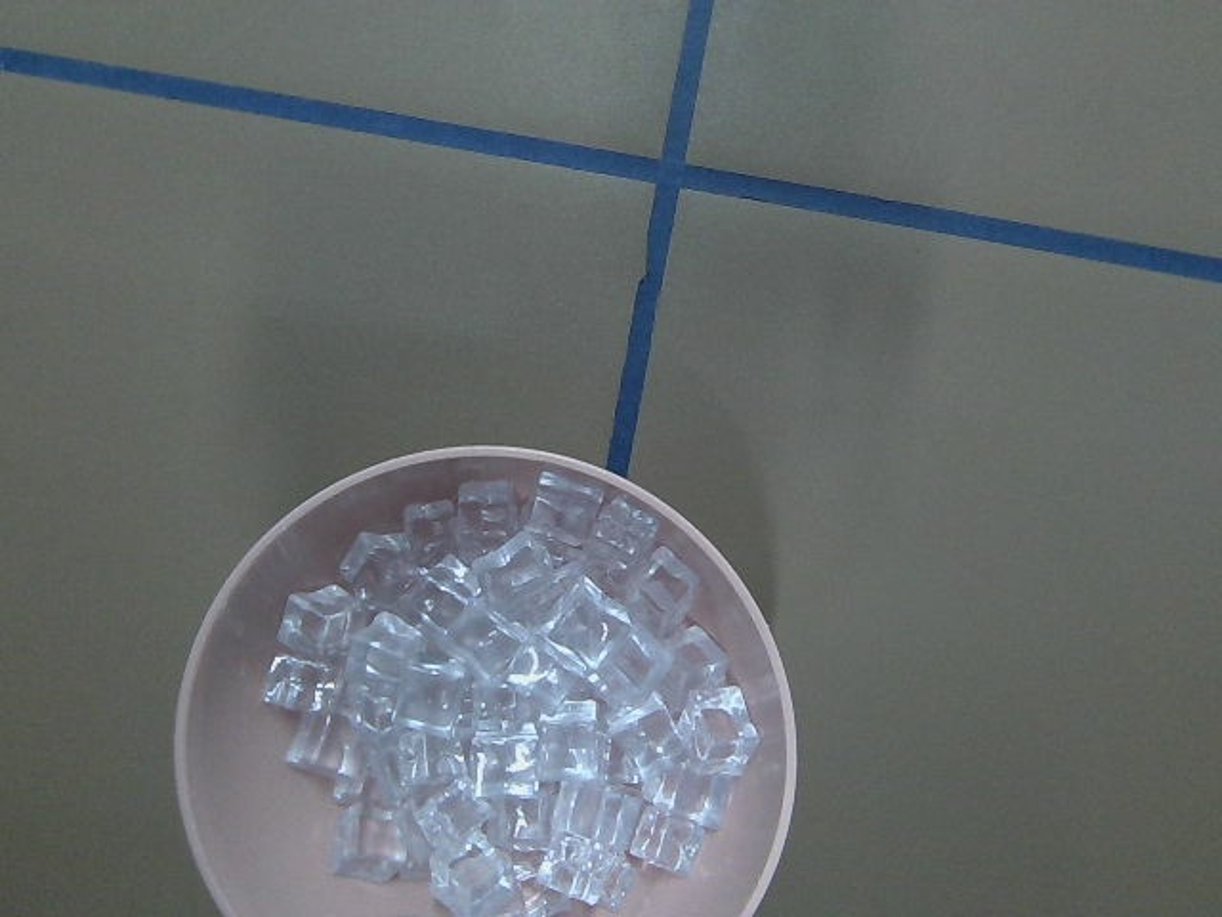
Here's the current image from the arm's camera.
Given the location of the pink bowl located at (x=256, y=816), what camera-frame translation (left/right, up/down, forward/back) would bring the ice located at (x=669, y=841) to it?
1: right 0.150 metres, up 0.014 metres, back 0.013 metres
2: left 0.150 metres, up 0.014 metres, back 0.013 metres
2
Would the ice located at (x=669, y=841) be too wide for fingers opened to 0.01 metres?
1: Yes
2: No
1
